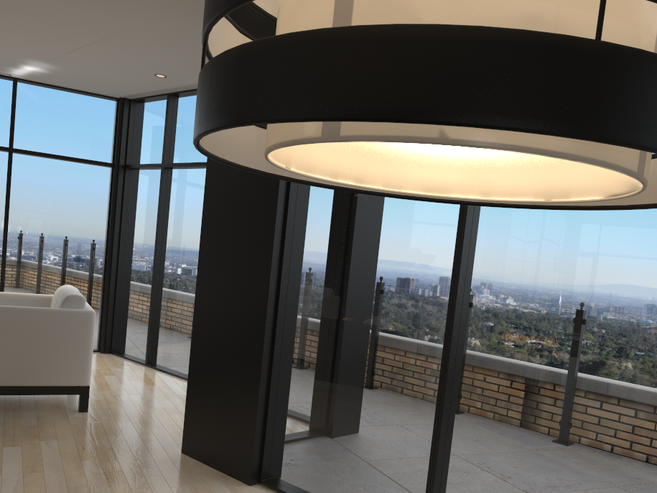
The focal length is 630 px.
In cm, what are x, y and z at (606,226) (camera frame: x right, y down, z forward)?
(104, -7, 239)

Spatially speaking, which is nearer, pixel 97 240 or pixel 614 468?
pixel 614 468

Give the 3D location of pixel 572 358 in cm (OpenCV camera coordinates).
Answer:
(95, 43, 243)

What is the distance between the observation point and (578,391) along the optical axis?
2.40m

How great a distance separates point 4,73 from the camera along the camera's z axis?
254 inches

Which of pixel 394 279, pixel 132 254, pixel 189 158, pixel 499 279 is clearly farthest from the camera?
pixel 132 254

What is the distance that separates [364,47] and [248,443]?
3.29 metres

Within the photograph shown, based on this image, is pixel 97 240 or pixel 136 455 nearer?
pixel 136 455

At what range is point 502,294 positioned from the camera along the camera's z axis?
2647mm

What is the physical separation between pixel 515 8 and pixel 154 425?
436 centimetres

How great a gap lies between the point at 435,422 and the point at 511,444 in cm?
34

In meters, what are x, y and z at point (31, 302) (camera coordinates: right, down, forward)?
(-2.44, 0.46, 5.20)

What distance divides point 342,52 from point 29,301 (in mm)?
5372

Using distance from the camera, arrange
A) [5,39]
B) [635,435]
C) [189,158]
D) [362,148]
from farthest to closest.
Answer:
[189,158], [5,39], [635,435], [362,148]

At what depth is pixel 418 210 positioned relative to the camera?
2968 millimetres

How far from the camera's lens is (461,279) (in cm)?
275

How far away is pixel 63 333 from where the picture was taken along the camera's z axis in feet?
14.6

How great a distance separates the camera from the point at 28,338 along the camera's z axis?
14.3 feet

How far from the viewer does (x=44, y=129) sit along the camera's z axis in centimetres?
666

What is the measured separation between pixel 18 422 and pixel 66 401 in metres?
0.63

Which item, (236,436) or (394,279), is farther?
(236,436)

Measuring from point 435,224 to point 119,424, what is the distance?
2.75 metres

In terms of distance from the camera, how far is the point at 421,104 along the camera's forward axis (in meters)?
0.43
